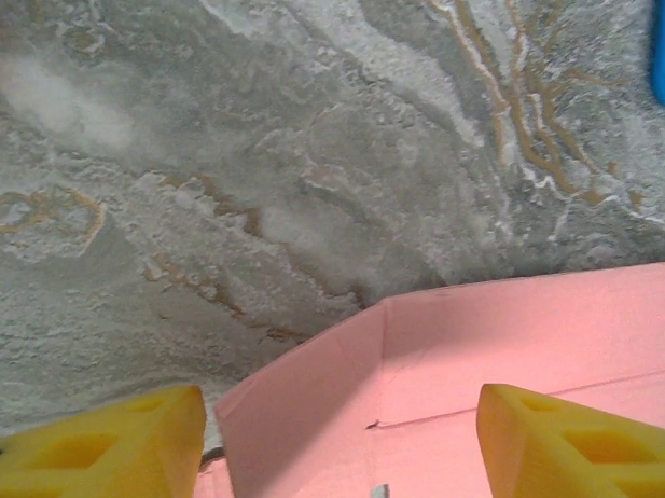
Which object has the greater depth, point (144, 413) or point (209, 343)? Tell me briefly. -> point (209, 343)
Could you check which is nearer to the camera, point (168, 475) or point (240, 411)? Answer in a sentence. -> That's point (168, 475).
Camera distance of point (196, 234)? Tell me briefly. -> Close to 3.9in.
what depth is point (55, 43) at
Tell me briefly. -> 3.5in or so.
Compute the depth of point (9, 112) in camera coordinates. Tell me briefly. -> Close to 3.5in.
